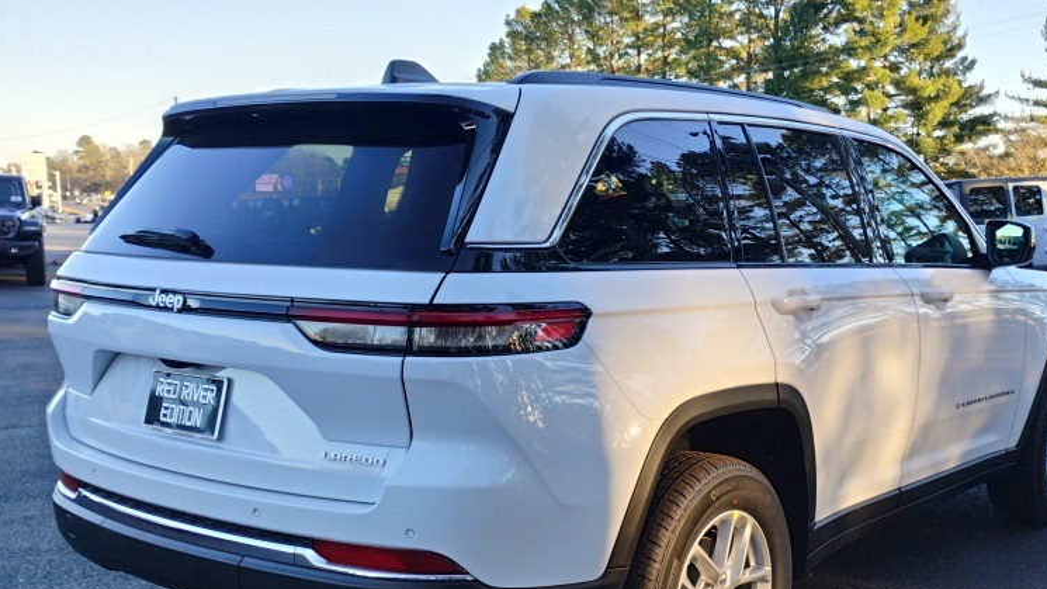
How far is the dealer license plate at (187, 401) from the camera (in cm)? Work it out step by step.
Edge pixels: (149, 394), (224, 410)
True size: about 18.5 cm
Size in the image = sqrt((224 - 149)^2 + (410 - 394)^2) = 77 px
Focal length: about 1160 px
Distance = focal length * true size / size in the image = 1160 * 18.5 / 77 = 278.7 cm
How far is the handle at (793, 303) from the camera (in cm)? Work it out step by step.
Edge pixels: (772, 307), (822, 298)
True size: about 14.4 cm
Size in the image = sqrt((822 - 772)^2 + (307 - 298)^2) = 51 px
Distance = focal length * true size / size in the image = 1160 * 14.4 / 51 = 327.5 cm
